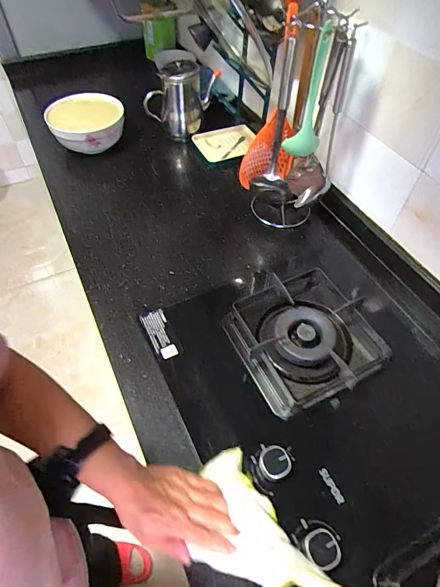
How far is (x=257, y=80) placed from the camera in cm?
88.4

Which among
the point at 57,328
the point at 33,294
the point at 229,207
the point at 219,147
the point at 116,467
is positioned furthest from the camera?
the point at 33,294

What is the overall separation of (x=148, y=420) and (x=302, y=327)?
0.290m

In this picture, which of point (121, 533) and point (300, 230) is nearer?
point (300, 230)

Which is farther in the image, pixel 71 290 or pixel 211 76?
pixel 71 290

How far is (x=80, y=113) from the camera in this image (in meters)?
0.897

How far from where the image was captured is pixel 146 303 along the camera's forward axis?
27.22 inches

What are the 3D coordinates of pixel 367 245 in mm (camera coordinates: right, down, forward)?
(310, -100, 775)

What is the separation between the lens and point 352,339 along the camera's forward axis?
0.662 metres

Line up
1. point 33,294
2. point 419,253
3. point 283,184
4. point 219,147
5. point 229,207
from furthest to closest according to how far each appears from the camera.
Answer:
1. point 33,294
2. point 219,147
3. point 229,207
4. point 283,184
5. point 419,253

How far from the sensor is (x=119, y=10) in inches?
34.52

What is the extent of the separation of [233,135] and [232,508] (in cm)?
90.7

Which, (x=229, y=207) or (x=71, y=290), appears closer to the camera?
(x=229, y=207)

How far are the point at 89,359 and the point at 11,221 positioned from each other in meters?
0.887

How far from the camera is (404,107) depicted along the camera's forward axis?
620 millimetres

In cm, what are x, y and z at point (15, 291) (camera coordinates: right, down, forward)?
(-96.9, -0.7, 174.5)

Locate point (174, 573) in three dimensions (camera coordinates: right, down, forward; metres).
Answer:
(-0.128, 0.794, 1.045)

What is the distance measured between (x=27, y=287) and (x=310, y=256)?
145.7cm

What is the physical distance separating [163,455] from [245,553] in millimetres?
165

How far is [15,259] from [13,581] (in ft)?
6.077

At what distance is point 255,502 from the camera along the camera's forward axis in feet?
1.533

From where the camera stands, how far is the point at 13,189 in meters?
2.010

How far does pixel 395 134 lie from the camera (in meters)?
0.662
